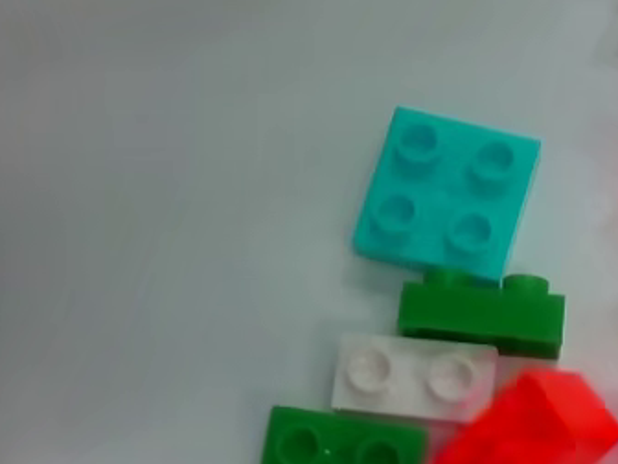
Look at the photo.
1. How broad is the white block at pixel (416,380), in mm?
15 millimeters.
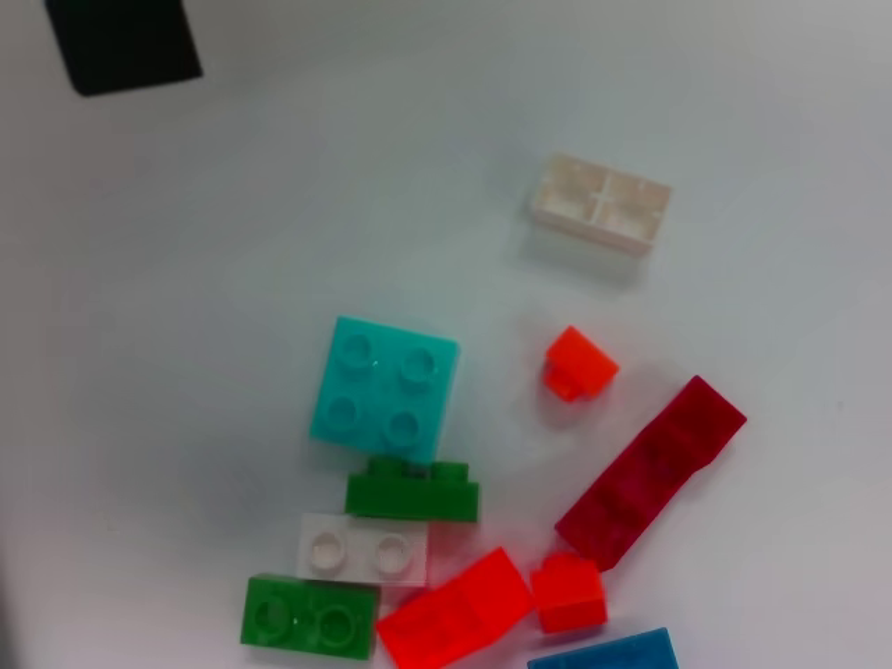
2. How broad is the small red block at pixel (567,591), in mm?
15 millimeters.
